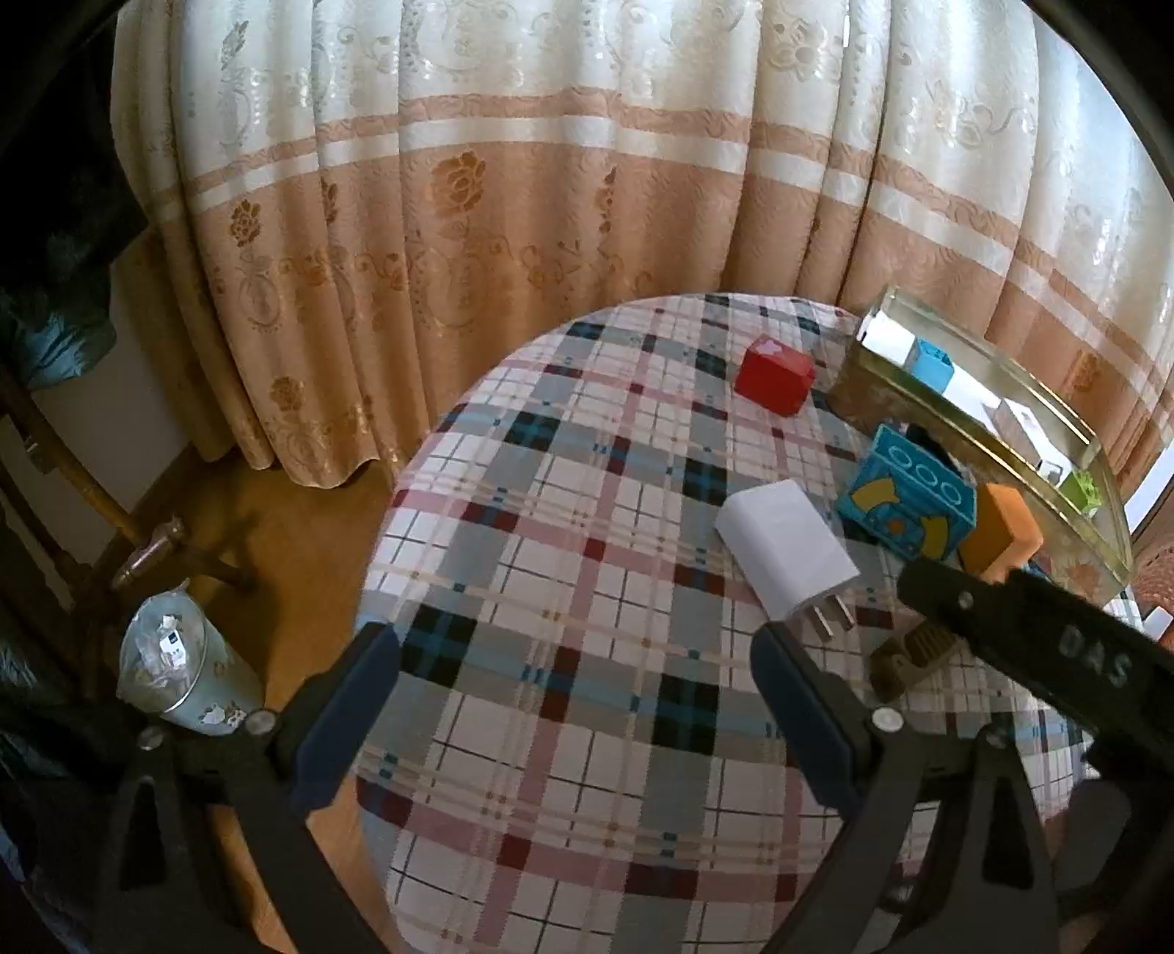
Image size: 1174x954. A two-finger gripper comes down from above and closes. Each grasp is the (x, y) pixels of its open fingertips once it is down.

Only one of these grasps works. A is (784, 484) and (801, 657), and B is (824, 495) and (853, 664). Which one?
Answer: A

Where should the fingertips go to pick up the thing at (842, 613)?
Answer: [[705, 503], [856, 596]]

